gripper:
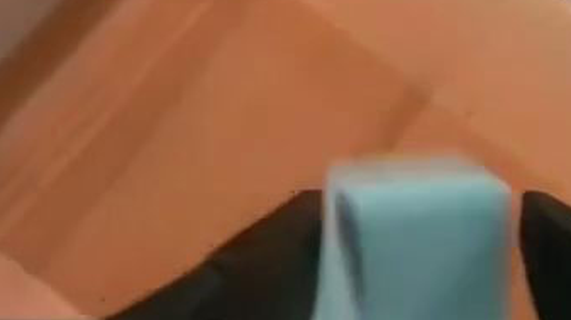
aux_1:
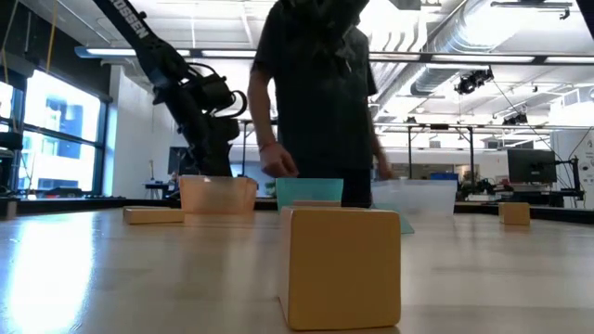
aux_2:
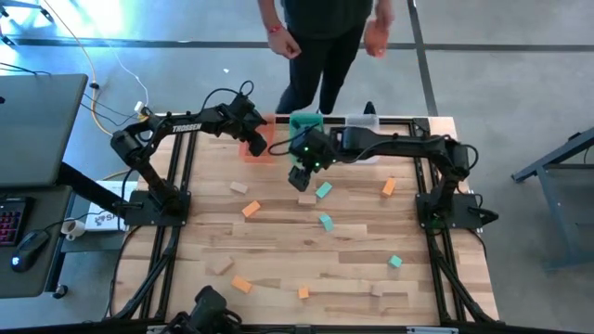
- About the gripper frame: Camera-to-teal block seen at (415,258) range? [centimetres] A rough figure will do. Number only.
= 10
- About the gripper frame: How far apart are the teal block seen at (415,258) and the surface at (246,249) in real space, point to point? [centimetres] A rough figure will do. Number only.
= 3
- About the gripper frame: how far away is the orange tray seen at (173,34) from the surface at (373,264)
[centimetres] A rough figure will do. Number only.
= 10
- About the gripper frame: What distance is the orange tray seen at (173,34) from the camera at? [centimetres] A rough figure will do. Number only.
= 17
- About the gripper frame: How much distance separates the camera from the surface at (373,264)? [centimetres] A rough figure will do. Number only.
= 10
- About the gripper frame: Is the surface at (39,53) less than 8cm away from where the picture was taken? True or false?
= False.
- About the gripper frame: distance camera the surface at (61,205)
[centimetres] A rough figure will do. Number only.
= 16
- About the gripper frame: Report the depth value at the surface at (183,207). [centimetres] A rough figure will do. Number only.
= 16
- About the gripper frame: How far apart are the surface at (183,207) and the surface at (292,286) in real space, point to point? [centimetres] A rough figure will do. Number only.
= 8
